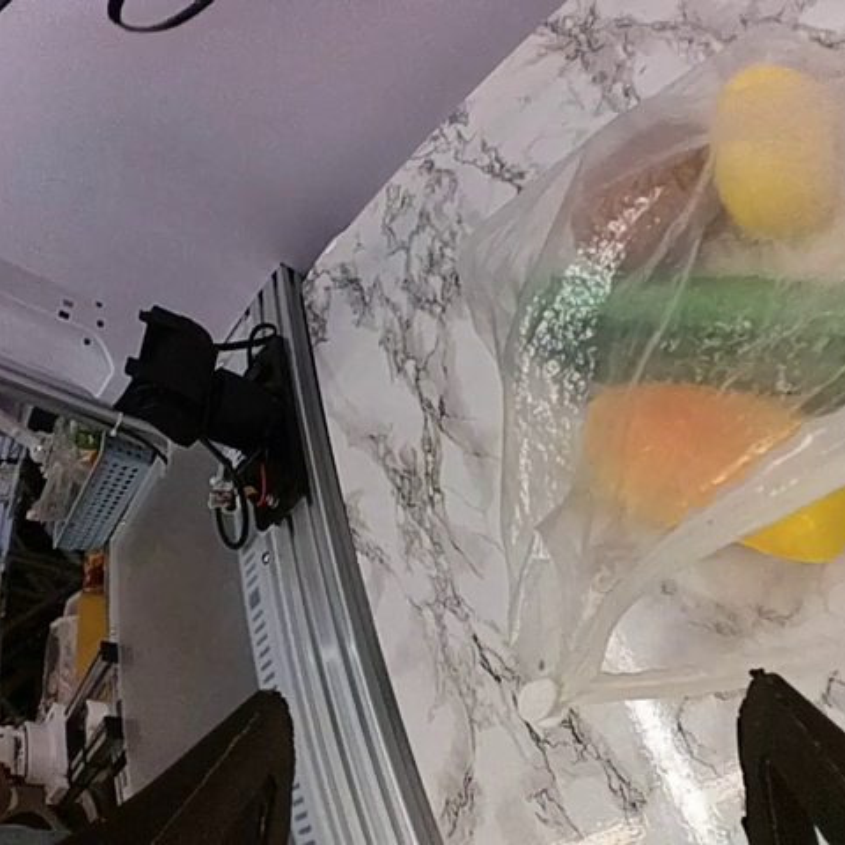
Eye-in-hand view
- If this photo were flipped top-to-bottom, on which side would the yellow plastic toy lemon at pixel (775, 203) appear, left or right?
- right
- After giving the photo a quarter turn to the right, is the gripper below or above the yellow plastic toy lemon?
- above
